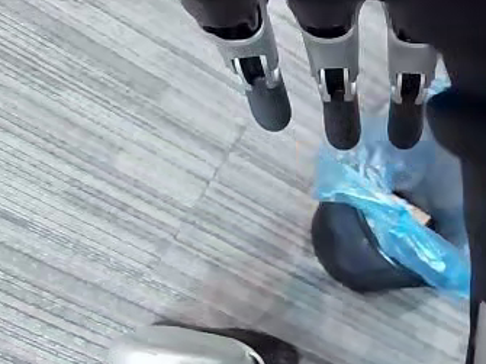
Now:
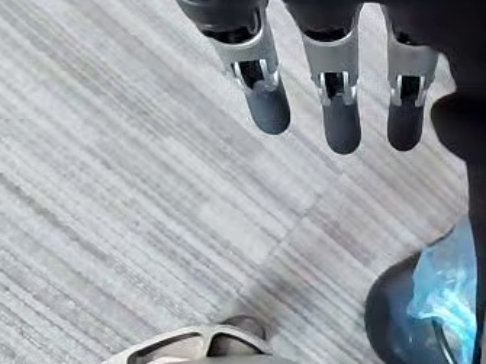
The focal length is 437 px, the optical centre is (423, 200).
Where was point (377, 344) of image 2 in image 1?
[329, 265]
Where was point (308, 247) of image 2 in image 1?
[241, 183]
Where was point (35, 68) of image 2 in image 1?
out of view
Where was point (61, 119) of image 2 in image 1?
out of view
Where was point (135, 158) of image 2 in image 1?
[33, 118]
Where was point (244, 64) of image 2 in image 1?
on the gripper
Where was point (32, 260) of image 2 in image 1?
out of view
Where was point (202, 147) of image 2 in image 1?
[103, 96]
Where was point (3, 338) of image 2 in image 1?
out of view
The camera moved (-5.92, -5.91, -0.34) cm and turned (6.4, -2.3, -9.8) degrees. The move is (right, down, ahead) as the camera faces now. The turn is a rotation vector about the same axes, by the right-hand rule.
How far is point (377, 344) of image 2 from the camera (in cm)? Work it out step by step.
Match in image 1: (329, 265)
Lens distortion: small
With the camera's turn undone = (329, 265) rotated by (-6.4, 2.3, 9.8) degrees = (331, 299)
Shift in x = 331 - 377 = -46 px
Pixels from centre = 331 - 423 = -92 px
Depth = (focal length · move right - pixels from centre · move ahead) / shift = (437 · (-5.92) - (-92) · (-0.34)) / (-46) = (-2587.04 - 31.28) / (-46) = -2618.32 / (-46) = 56.9 cm
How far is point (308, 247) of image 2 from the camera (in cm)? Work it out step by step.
Match in image 1: (241, 183)
Lens distortion: small
With the camera's turn undone = (241, 183) rotated by (-6.4, 2.3, 9.8) degrees = (263, 203)
Shift in x = 263 - 308 = -45 px
Pixels from centre = 263 - 423 = -160 px
Depth = (focal length · move right - pixels from centre · move ahead) / shift = (437 · (-5.92) - (-160) · (-0.34)) / (-45) = (-2587.04 - 54.4) / (-45) = -2641.44 / (-45) = 58.7 cm
